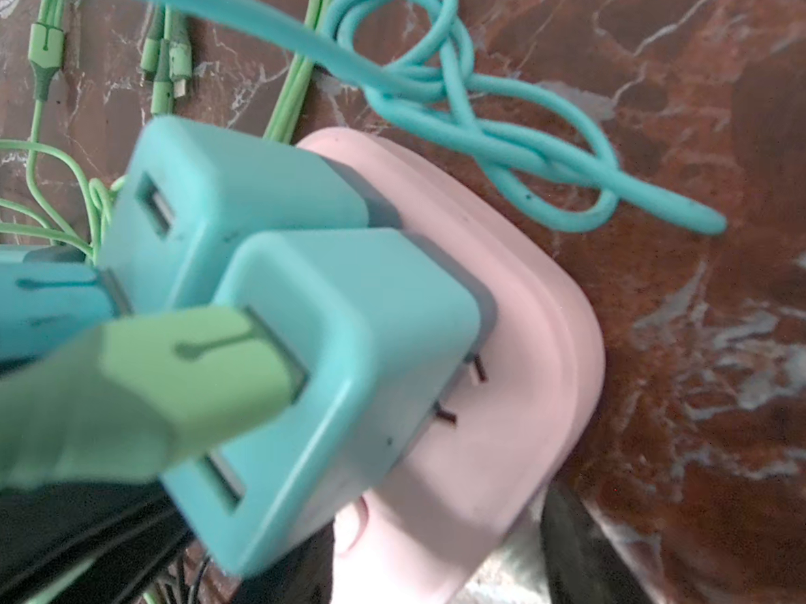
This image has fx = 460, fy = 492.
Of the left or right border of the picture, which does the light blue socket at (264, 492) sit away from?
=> right
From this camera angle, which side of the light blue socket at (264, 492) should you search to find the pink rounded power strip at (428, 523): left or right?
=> right
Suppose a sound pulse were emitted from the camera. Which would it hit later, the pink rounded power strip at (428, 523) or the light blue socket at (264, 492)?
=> the pink rounded power strip
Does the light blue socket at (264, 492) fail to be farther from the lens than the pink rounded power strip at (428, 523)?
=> yes
